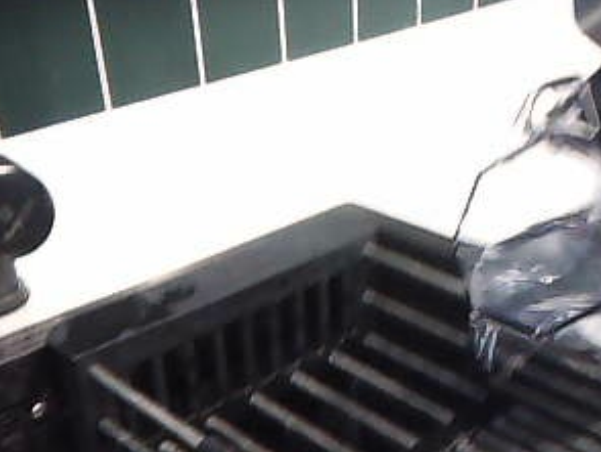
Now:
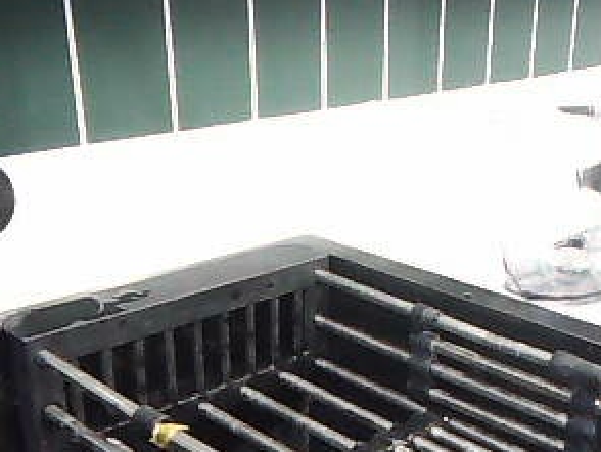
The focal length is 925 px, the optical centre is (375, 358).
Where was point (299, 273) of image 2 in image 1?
[347, 253]
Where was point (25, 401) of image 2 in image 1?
[78, 417]
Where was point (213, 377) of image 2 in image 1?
[263, 367]
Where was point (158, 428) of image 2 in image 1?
out of view
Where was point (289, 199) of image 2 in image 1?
[324, 152]
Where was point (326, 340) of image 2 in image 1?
[375, 318]
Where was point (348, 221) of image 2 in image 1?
[390, 180]
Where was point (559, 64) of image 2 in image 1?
out of view
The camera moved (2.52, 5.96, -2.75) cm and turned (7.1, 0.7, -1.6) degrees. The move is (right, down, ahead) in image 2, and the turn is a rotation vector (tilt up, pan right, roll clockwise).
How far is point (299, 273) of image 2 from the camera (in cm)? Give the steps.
Match in image 1: (347, 253)
Lens distortion: small
Without the rotation = (347, 253) rotated by (-7.1, -0.7, 1.6) degrees = (337, 367)
Parallax in y = 367 - 273 = 94 px
Pixels from centre = 367 - 358 = 9 px
Depth = (focal length × move down - pixels from centre × move ahead) / parallax = (925 × 5.96 - 9 × (-2.75)) / 94 = (5513 - (-24.75)) / 94 = 5537.75 / 94 = 58.9 cm
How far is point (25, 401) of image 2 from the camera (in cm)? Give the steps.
Match in image 1: (78, 417)
Lens distortion: small
Without the rotation = (78, 417) rotated by (-7.1, -0.7, 1.6) degrees = (58, 525)
Parallax in y = 525 - 401 = 124 px
Pixels from centre = 525 - 358 = 167 px
Depth = (focal length × move down - pixels from centre × move ahead) / parallax = (925 × 5.96 - 167 × (-2.75)) / 124 = (5513 - (-459.25)) / 124 = 5972.25 / 124 = 48.2 cm
